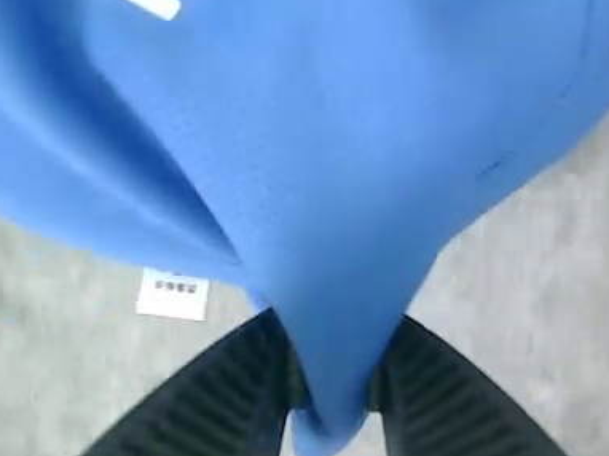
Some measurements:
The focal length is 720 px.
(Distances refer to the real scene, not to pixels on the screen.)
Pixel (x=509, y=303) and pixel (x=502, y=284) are 0.3 inches apart.
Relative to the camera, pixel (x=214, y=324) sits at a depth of 8.2 inches.
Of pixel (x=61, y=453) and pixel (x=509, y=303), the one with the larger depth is pixel (x=61, y=453).
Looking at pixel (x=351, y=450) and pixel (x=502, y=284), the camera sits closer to pixel (x=502, y=284).
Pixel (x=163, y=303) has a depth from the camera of 8.2 inches.
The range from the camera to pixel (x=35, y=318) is 8.5 inches.
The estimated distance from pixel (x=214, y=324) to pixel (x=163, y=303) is 0.6 inches.
